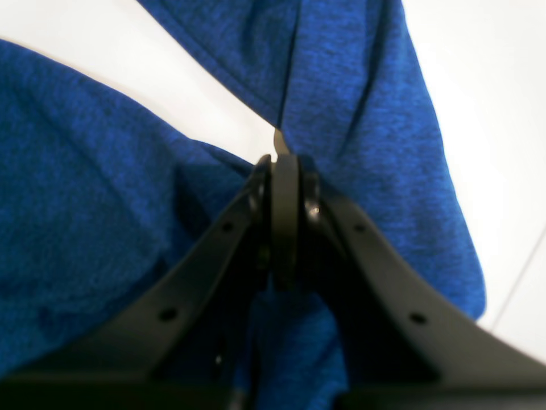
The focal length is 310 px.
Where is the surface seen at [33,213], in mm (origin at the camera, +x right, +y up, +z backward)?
(-92, -3, -126)

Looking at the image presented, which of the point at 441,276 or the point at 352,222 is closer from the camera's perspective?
the point at 352,222

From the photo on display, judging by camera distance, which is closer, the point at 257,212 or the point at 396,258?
the point at 396,258

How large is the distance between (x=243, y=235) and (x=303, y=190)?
2.8 centimetres

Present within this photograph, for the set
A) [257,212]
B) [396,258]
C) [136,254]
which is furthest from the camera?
[136,254]

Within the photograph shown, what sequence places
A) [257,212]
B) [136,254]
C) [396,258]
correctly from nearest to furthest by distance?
[396,258] → [257,212] → [136,254]

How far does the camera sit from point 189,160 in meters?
0.126

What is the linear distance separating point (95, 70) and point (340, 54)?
98 millimetres

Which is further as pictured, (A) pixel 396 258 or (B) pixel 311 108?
(B) pixel 311 108

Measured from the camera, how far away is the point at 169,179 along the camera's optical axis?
12.6cm

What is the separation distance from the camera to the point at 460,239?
121mm

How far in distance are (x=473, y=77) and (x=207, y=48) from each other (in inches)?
4.50

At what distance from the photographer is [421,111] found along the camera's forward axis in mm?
120

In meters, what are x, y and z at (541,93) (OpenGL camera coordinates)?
(0.120, 0.050, -0.131)

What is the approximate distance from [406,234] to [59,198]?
0.448ft

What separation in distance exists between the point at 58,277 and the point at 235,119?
0.093 meters

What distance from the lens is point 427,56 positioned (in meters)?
0.129

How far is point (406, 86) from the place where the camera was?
0.119 m

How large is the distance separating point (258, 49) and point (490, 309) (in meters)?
0.157

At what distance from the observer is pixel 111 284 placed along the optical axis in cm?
12.5

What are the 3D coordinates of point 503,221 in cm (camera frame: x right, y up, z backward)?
(10.6, -0.7, -13.7)

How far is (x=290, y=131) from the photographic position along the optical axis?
0.122 meters

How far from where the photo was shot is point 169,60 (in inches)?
5.11
